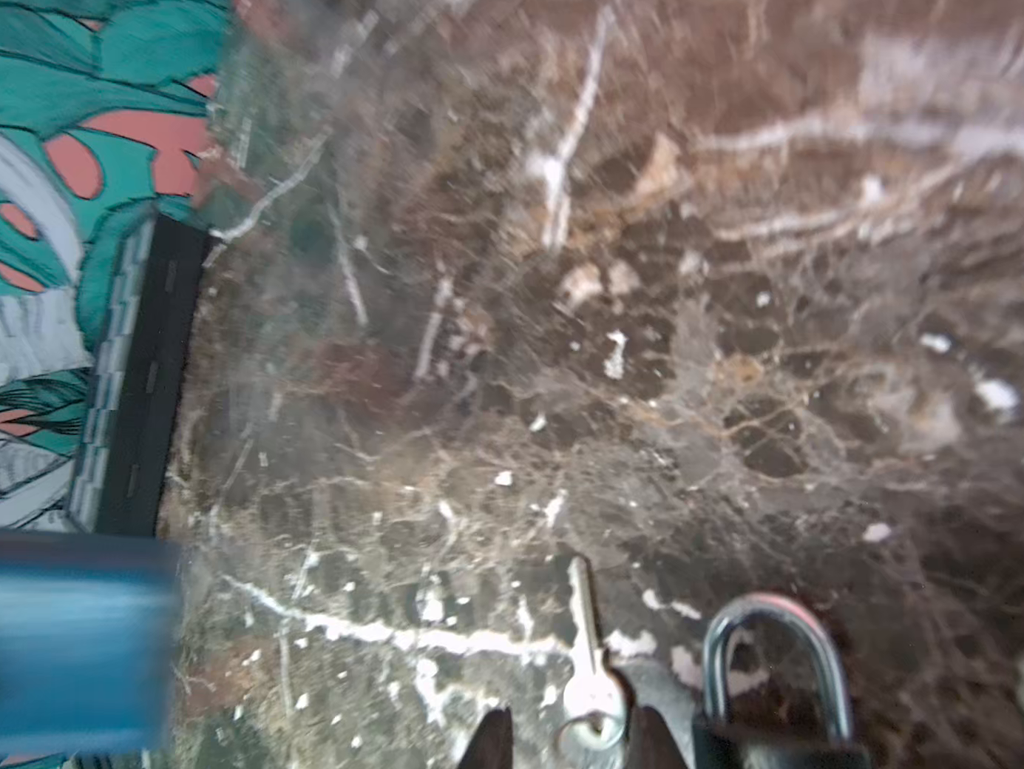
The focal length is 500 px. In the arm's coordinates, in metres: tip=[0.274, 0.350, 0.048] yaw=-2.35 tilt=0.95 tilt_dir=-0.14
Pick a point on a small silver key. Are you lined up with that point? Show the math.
Small silver key: pixel (587, 682)
Going straight down, the gripper lands at: (643, 705)
Error right in the image ≈ -0.016 m
Error up in the image ≈ 0.003 m
Image right, in the arm's axes = (cos(yaw), sin(yaw)) = (cos(-2.35), sin(-2.35)) = (-0.703, -0.711)
Image up, in the arm's axes = (-sin(yaw), cos(yaw)) = (0.711, -0.703)
Move = error right · image right + error up · image up = -0.016 · (-0.703, -0.711) + 0.003 · (0.711, -0.703) = (0.013, 0.009) m
Goal = tip + move = (0.274, 0.350) + (0.013, 0.009) = (0.287, 0.359) m
Distance to move = √(0.013² + 0.009²) = 0.016 m
Lined up (within 0.02 m)? 0.016 < 0.02, so yes
